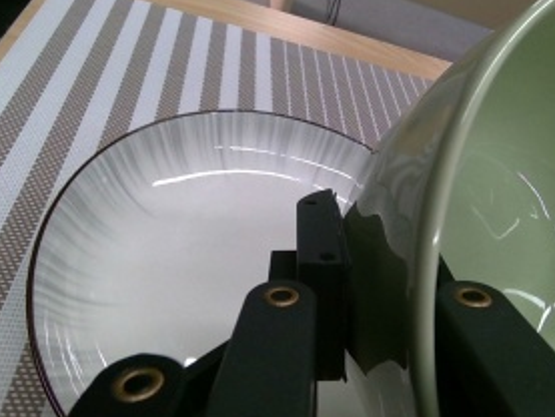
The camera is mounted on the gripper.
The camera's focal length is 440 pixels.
What's the camera depth reading for the point at (x=53, y=227)? (Unit: mm) Return JSON.
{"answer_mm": 153}
Is the distance from the camera to the point at (x=63, y=203) smaller than the distance from the camera to the point at (x=449, y=333)? Return JSON.
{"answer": false}
Can you tell me whether the point at (x=121, y=235) or the point at (x=499, y=307) is closer to the camera? Return JSON.
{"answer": "point at (x=499, y=307)"}
For this image, determine the depth of the point at (x=453, y=115). (Unit: mm) Return JSON.
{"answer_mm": 68}
How far back from the lens is the point at (x=485, y=165)? (Unit: mm) Return JSON.
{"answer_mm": 153}
